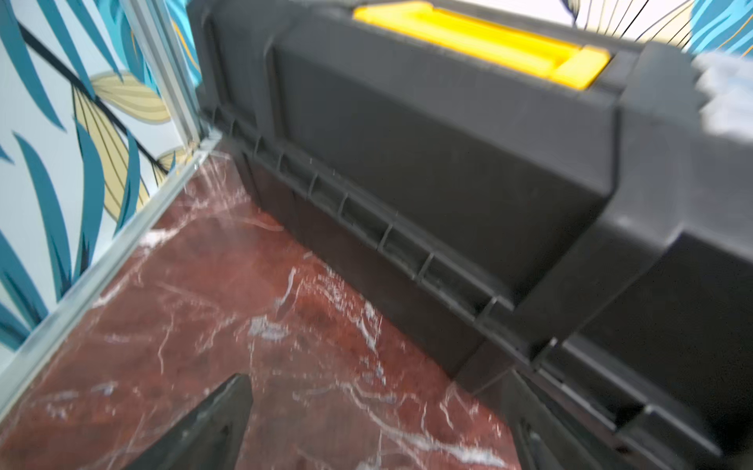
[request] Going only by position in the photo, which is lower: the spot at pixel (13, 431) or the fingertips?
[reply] In the photo, the spot at pixel (13, 431) appears lower than the fingertips.
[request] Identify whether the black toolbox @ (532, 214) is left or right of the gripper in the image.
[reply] I'd say right.
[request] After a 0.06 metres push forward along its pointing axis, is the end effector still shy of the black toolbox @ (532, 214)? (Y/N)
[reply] N
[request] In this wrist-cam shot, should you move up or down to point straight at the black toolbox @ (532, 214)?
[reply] Needs to go up.
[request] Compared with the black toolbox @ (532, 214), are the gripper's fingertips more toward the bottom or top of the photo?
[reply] The gripper's fingertips are nearer the bottom of the photo than the black toolbox @ (532, 214).
